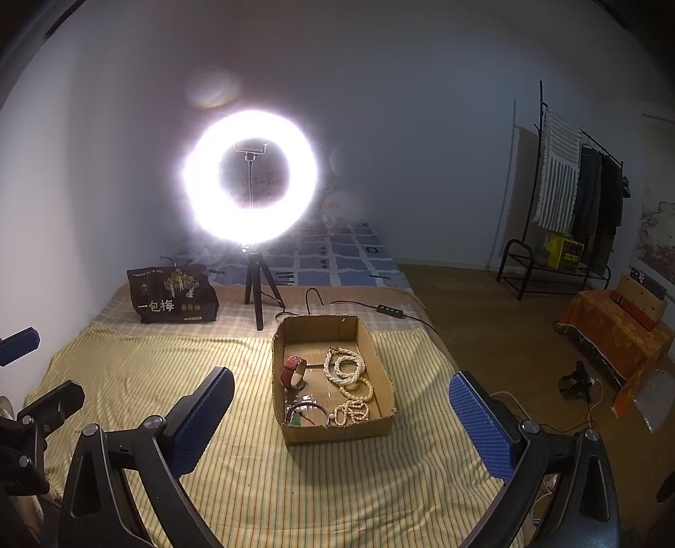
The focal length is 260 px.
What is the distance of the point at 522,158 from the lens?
5.156ft

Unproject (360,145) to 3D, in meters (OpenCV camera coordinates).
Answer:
(0.145, -1.000, 1.553)

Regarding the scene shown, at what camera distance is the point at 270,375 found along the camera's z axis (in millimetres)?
457

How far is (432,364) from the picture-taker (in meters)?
0.497

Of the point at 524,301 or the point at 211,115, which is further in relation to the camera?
the point at 524,301

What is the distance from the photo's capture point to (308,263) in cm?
101.1

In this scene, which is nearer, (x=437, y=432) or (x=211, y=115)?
(x=437, y=432)

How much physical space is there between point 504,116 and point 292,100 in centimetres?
165.6

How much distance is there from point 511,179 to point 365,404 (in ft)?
7.208

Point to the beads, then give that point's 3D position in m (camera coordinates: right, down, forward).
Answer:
(346, 371), at (0.014, 0.149, 0.478)

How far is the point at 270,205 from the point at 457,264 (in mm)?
1899

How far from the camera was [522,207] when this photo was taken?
1776mm

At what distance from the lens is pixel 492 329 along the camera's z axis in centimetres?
123.6

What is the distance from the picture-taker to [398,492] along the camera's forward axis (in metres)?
0.268

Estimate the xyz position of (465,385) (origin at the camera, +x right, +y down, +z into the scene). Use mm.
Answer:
(52, 38, 93)

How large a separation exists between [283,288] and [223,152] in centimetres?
43.4

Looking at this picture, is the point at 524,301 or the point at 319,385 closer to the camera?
the point at 319,385

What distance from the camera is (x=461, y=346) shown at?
1119 millimetres
